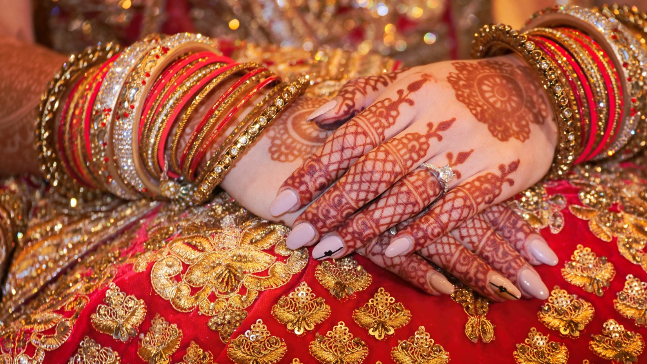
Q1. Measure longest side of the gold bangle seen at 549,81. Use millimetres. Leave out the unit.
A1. 67

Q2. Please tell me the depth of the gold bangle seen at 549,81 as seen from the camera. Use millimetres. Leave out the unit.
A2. 280

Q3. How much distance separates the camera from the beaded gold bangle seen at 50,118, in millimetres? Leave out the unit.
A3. 319

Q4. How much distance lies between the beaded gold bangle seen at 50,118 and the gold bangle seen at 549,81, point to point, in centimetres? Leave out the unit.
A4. 22.6

